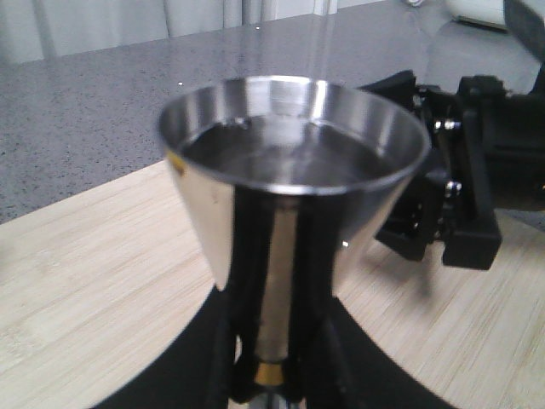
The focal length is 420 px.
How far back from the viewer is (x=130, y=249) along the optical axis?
0.801ft

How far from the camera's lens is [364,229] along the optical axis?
69mm

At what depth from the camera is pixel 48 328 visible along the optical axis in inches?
7.76

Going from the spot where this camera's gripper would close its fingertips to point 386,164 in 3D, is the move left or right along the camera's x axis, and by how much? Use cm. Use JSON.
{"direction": "right", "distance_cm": 2.5}

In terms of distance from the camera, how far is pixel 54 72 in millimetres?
506

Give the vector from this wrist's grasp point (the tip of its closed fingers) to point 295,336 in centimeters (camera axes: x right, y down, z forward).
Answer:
(0.5, -0.4, -3.4)

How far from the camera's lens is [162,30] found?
65.1 cm

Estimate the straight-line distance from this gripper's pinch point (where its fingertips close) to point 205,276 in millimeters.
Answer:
121

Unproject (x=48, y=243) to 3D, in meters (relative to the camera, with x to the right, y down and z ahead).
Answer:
(-0.129, 0.032, 0.243)

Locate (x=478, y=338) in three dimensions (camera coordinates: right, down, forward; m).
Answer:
(0.102, 0.075, 0.210)

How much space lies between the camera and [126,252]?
0.242m

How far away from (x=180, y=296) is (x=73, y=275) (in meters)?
0.059

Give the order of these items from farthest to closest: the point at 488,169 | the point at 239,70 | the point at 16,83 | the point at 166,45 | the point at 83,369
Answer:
the point at 166,45 → the point at 239,70 → the point at 16,83 → the point at 488,169 → the point at 83,369

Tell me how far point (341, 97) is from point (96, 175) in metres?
0.284

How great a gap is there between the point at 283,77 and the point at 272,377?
0.220ft

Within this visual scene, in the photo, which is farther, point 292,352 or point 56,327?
point 56,327

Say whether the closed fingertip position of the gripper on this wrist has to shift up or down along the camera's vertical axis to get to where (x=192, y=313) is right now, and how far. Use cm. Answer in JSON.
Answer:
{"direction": "down", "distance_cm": 3.0}

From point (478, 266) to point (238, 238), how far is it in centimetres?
14.8

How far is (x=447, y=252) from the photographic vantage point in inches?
7.09

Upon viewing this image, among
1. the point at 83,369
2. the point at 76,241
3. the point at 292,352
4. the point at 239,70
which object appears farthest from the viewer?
the point at 239,70

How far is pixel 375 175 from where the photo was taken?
0.304 ft

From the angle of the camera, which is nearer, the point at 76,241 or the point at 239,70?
the point at 76,241

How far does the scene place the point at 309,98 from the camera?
100 millimetres

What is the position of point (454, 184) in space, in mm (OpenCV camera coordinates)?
(77, -1, 180)

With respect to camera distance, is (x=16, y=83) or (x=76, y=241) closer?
(x=76, y=241)

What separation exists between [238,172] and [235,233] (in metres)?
0.032

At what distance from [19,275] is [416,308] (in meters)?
0.210
